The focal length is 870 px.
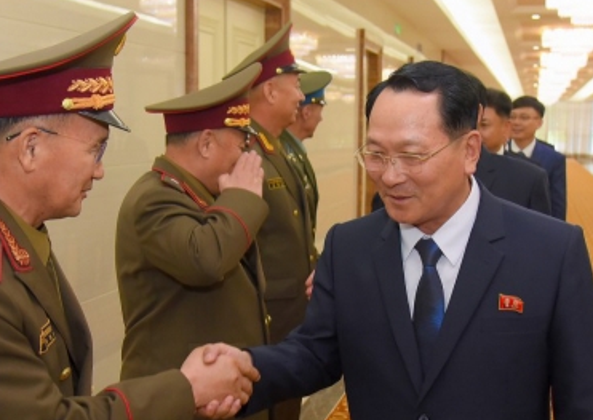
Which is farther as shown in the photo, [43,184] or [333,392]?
[333,392]

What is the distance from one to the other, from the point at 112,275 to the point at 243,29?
2656 mm

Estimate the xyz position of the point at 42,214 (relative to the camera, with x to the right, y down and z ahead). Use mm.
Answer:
(-508, 11, 1769)

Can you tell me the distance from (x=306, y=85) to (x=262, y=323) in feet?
5.99

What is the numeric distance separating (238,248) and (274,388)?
1.92 ft

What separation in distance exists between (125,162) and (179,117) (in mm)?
1939

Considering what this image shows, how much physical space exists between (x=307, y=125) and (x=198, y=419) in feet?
7.03

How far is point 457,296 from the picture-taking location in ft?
5.45

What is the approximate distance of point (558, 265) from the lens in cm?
166

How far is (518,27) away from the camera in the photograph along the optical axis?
15482 millimetres

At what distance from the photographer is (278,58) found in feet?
11.8

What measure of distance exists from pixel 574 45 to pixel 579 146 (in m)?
31.4

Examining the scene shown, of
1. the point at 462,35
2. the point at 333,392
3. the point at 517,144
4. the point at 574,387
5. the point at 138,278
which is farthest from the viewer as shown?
the point at 462,35

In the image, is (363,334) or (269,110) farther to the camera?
(269,110)

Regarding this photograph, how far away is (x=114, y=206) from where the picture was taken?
4.41 metres

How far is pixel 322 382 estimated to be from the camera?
6.59 ft

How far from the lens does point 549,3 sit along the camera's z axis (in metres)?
10.8

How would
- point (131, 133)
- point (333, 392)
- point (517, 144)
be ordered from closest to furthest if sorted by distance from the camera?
point (131, 133) → point (333, 392) → point (517, 144)

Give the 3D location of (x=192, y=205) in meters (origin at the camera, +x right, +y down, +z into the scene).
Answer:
(-0.30, -0.01, 2.56)

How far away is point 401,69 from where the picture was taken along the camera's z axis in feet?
5.75

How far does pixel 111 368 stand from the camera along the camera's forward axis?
14.7ft

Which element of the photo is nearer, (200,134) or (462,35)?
(200,134)

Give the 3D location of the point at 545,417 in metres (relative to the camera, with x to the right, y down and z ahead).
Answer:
(0.51, 0.42, 1.71)
